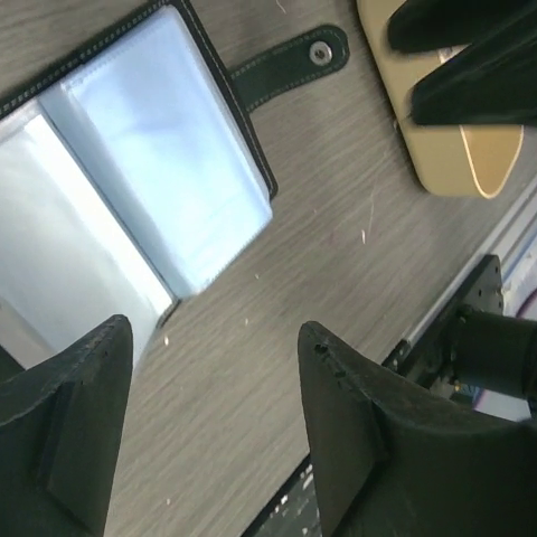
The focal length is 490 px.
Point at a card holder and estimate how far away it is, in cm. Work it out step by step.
Pixel: (72, 213)
Opposite edges: (37, 76), (182, 299)
Size in pixels = sqrt((182 - 37)**2 + (299 - 76)**2) = 266 px
Real size ~ 9.8 cm
Distance = focal length * real size / size in pixels = 490 * 9.8 / 266 = 18.1 cm
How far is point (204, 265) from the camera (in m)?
0.204
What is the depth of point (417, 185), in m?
0.350
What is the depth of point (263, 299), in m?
0.253
